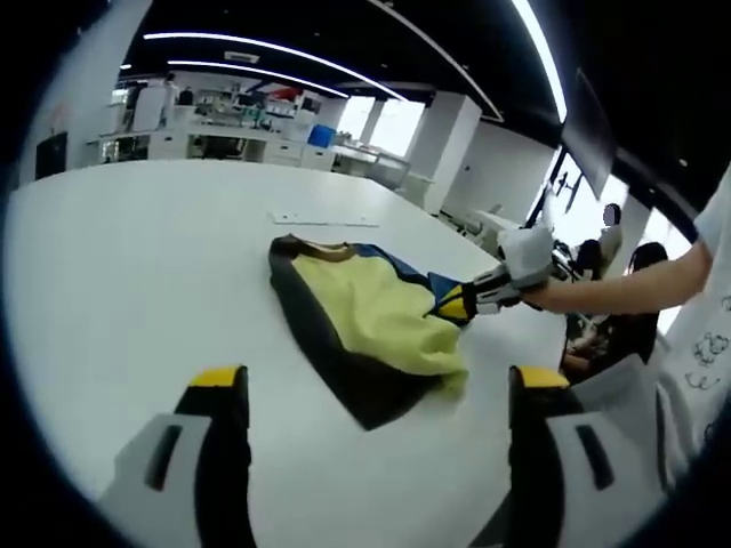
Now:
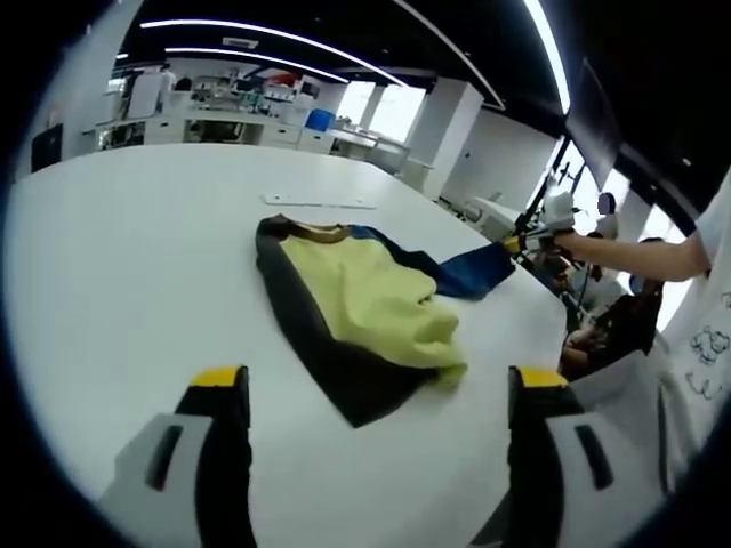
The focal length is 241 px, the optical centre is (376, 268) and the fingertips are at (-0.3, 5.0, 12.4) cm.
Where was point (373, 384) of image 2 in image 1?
[382, 392]
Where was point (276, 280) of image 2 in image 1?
[291, 297]
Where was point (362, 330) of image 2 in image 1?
[372, 342]
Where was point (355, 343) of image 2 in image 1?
[366, 353]
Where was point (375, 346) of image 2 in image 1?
[384, 356]
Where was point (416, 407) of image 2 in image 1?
[423, 412]
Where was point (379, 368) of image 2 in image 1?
[388, 375]
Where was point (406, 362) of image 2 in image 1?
[412, 370]
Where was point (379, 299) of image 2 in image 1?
[386, 313]
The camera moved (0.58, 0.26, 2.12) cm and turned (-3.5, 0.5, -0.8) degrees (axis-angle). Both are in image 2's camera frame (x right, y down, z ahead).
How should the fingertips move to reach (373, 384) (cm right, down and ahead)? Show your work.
Same point in image 1: (382, 392)
Lens distortion: too large to triangulate
Depth by eye ≈ 20.4 cm
Right of the camera ≈ -0.3 cm
Down from the camera ≈ 10.7 cm
Offset = (right, down, depth) - fingertips = (-0.3, 10.7, 20.4) - (-0.3, 5.0, 12.4) = (0.0, 5.7, 8.0) cm
Between the fingers? no
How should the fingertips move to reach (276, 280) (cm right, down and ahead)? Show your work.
Same point in image 1: (291, 297)
Lens distortion: small
Corrected for the turn = (291, 297) rotated by (3.5, -0.5, 0.8) degrees = (289, 281)
Shift in x = 289 - 276 = 13 px
Pixels from centre = 289 - 376 = -87 px
Depth = (focal length × move right - pixels from centre × move ahead) / shift = (241 × 0.58 - (-87) × 2.12) / 13 = (139.78 - (-184.44)) / 13 = 324.22 / 13 = 24.9 cm
Right of the camera ≈ -10.9 cm
Down from the camera ≈ 1.3 cm
Offset = (right, down, depth) - fingertips = (-10.9, 1.3, 24.9) - (-0.3, 5.0, 12.4) = (-10.6, -3.7, 12.5) cm
Between the fingers? no
